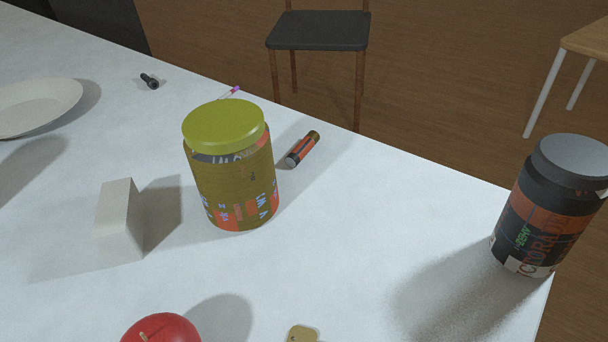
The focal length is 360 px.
[request] Camera distance of the block near (119, 222)?
[reply] Approx. 35.8 centimetres
[request] Guess how far the battery near (302, 148) is from the lens.
[reply] Approx. 47.8 centimetres
[request] How long would a straight line from the jar near (232, 163) to the spot at pixel (214, 329) be?
[reply] Approx. 14.8 centimetres
